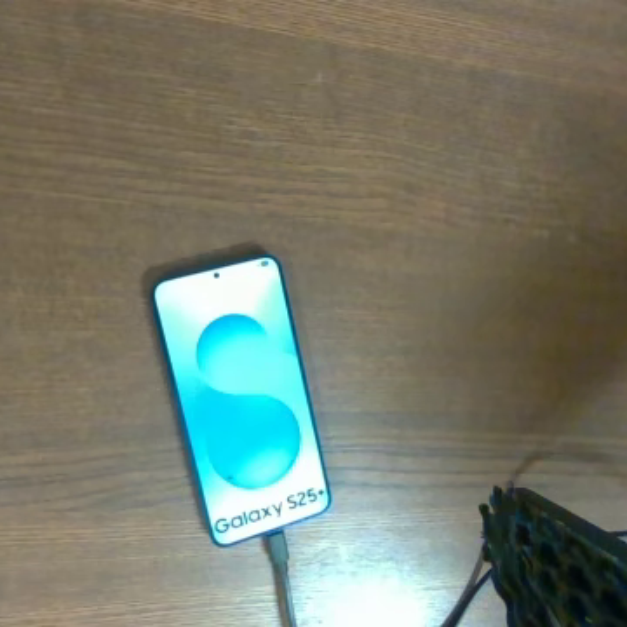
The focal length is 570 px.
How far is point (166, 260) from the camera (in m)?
0.317
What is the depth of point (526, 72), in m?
0.374
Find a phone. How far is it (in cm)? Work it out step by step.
Pixel: (223, 310)
Edge pixels: (212, 267), (273, 528)
Size in pixels = √((273 - 212)² + (528 - 267)²) = 268 px
Actual size ≈ 15.6 cm
Distance from the camera = focal length · actual size / size in pixels = 570 · 15.6 / 268 = 33.2 cm
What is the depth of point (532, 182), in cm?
37.8
